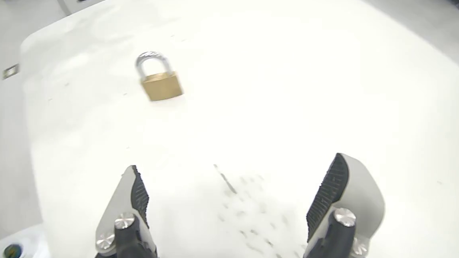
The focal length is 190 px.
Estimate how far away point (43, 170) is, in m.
0.220
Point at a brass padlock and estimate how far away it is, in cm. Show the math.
Position in the image: (160, 86)
Edges: (140, 81), (171, 70)
Apparent size = √((171 - 140)² + (81 - 70)²) = 33 px
Real size ≈ 4.0 cm
Distance from the camera = focal length × real size / apparent size = 190 × 4.0 / 33 = 23.0 cm
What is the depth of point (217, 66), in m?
0.267
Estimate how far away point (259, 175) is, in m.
0.197
